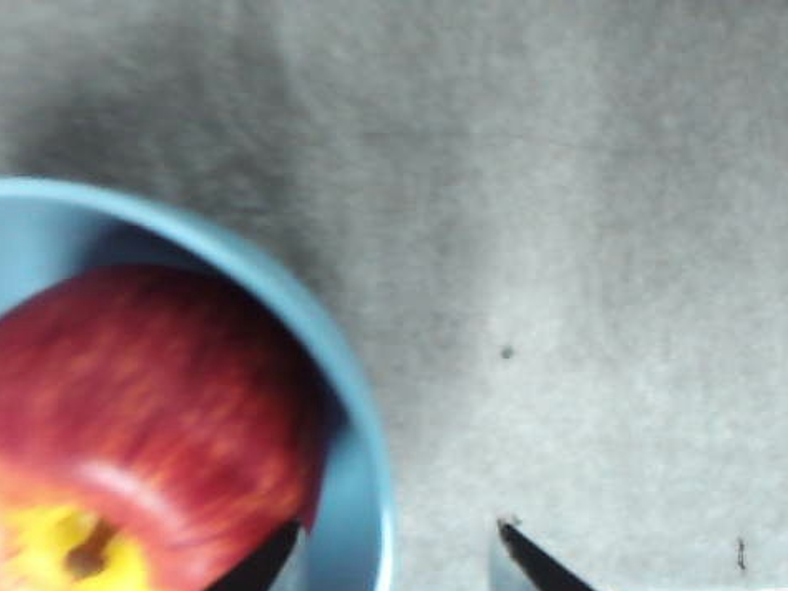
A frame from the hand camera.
Is the apple @ (110, 467) inside 1 inch of the manipulator's finger tips?
Answer: no
